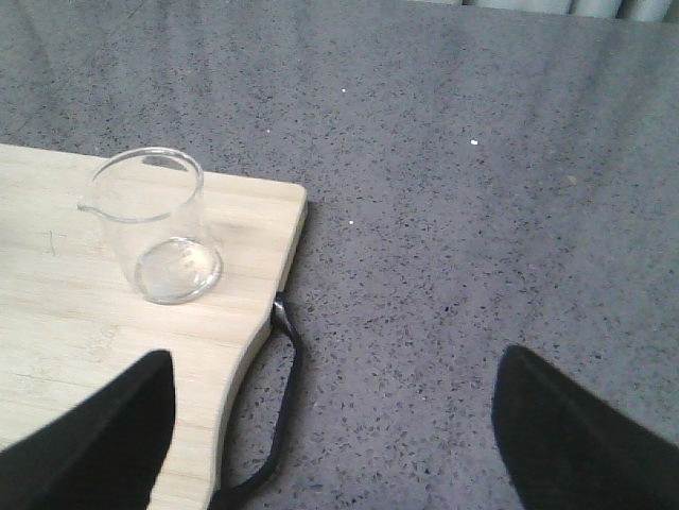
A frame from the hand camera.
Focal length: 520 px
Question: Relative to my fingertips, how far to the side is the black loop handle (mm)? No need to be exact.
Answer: Left 40mm

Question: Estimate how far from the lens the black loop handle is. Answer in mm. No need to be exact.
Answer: About 199mm

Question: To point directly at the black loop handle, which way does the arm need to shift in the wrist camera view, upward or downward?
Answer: Down

